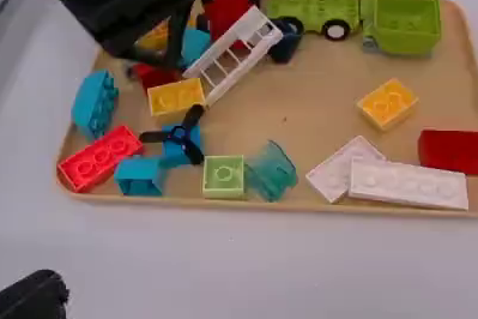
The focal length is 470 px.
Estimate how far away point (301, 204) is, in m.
0.38
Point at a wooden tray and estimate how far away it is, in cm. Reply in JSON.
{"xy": [298, 103], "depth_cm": 44.9}
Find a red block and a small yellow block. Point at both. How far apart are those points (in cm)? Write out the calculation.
Red block: pixel (460, 151), depth ≈ 39.3 cm
Small yellow block: pixel (388, 103), depth ≈ 42.6 cm
Gap in the image plane ≈ 6.8 cm
Depth gap = 42.6 − 39.3 = 3.3 cm
Total distance = √(gap in the image plane² + depth gap²) = √(6.8² + 3.3²) = 7.6 cm
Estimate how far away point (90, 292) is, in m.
0.35
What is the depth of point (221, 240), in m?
0.37
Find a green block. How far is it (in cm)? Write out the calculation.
Pixel: (223, 170)
Edges: (204, 177), (243, 177)
Size in pixels = 243 − 204 = 39 px
True size ≈ 3.2 cm
Distance from the camera = focal length × true size / size in pixels = 470 × 3.2 / 39 = 38.6 cm
